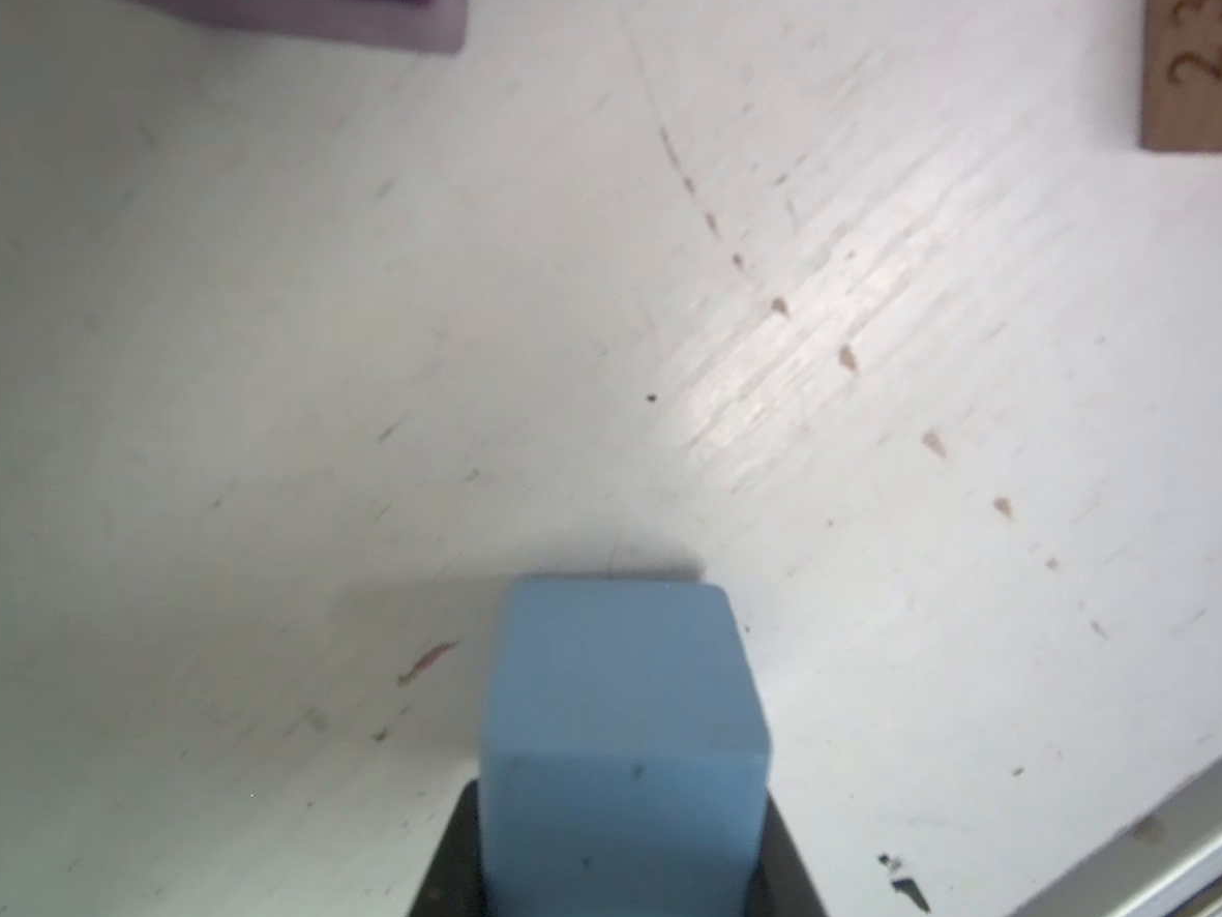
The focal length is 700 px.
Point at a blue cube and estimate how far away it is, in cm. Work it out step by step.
Location: (626, 729)
Endpoints: (482, 770), (766, 780)
Apparent size = √((766 − 482)² + (780 − 770)²) = 284 px
Physical size ≈ 2.9 cm
Depth = focal length × physical size ÷ apparent size = 700 × 2.9 ÷ 284 = 7.1 cm
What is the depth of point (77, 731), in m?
0.096
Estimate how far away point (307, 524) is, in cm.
9.1
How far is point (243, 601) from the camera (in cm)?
9.3
